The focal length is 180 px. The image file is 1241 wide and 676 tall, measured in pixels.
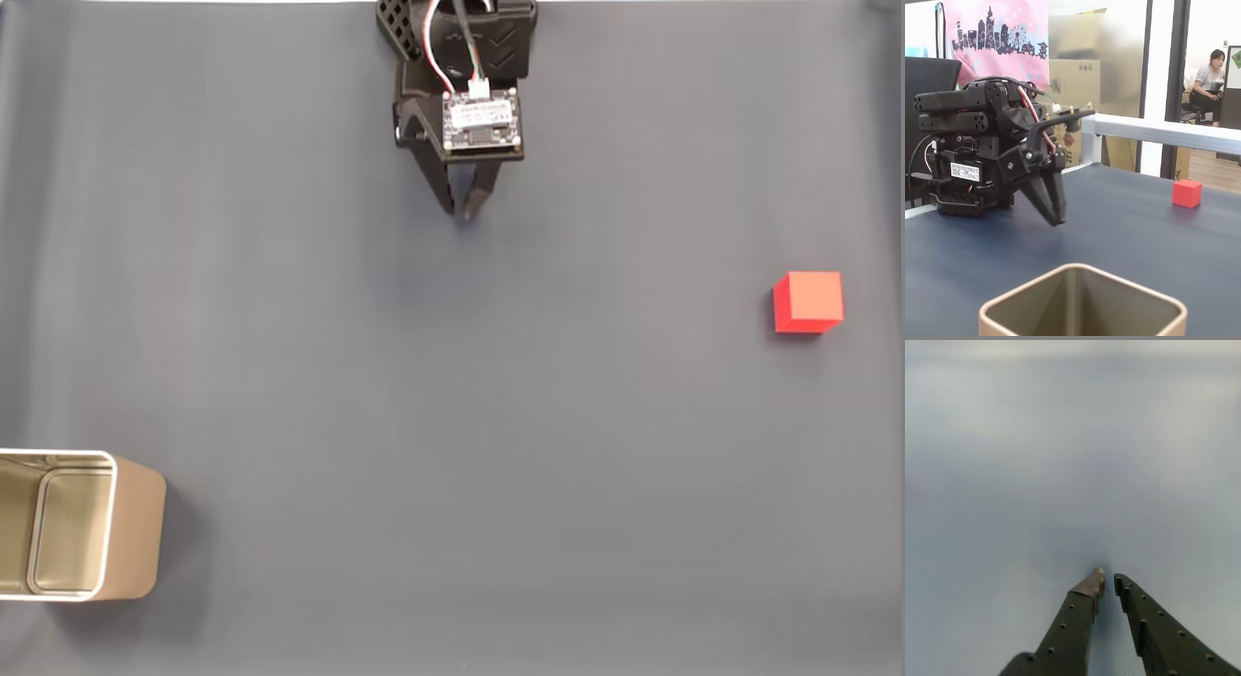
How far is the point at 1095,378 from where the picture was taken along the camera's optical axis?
0.158 meters

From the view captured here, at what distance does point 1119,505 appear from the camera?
13.5cm

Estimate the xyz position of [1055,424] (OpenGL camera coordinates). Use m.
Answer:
(-0.014, 0.071, -0.154)

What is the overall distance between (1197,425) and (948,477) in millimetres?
207

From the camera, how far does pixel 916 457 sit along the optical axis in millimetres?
163

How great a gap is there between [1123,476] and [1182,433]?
0.059 m

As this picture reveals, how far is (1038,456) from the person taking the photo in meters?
0.150

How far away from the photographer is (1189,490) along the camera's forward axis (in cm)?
13.1

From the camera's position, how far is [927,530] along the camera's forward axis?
0.149 meters

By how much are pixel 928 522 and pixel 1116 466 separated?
0.512 feet

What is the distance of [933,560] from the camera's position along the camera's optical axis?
0.144 meters

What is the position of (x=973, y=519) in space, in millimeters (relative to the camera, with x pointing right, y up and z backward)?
(-78, -9, -146)

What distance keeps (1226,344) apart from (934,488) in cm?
28.2

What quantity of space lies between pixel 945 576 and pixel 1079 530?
0.348 ft

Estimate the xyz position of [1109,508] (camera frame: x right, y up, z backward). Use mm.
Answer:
(28, -1, -136)

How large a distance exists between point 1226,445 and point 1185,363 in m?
0.082

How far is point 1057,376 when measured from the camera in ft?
0.534

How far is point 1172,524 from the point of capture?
0.422ft
